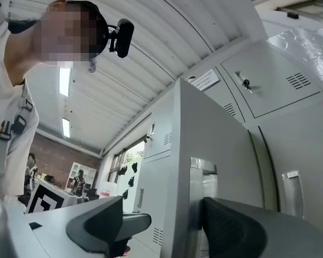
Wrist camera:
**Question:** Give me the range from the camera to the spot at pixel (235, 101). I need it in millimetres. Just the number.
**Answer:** 332

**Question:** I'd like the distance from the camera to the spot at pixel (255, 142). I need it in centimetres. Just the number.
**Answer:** 22.1

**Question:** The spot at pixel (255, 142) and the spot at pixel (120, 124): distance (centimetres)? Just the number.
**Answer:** 297.5

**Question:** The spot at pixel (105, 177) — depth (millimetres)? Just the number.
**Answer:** 3198

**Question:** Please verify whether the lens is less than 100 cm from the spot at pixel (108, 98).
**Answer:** No

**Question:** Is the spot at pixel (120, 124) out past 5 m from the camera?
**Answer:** No

